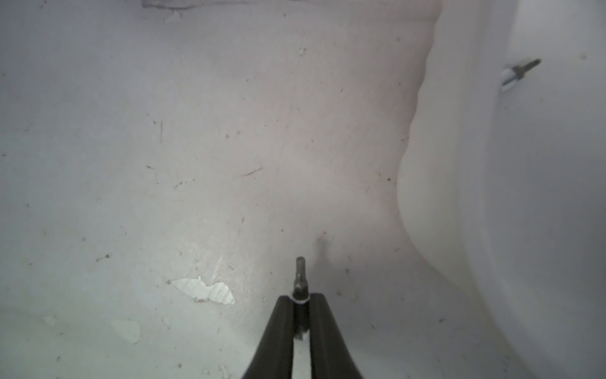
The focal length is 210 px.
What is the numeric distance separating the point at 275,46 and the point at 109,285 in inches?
6.01

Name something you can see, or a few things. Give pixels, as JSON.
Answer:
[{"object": "storage box", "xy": [442, 164]}]

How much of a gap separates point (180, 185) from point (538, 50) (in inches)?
7.68

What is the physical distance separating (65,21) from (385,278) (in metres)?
0.227

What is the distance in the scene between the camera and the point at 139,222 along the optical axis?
4.62 inches

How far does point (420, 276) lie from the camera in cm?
10.7

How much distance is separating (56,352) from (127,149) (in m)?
0.112

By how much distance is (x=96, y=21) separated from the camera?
12.4 centimetres

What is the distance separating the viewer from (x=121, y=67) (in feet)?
0.399

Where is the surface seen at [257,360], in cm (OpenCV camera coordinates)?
(-1.2, 4.7, 6.1)

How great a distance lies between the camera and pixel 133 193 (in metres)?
0.118

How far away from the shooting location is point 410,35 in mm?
112

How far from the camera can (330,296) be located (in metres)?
0.110

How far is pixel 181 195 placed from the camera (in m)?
0.116

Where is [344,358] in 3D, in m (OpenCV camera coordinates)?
(0.013, 0.046, 0.061)
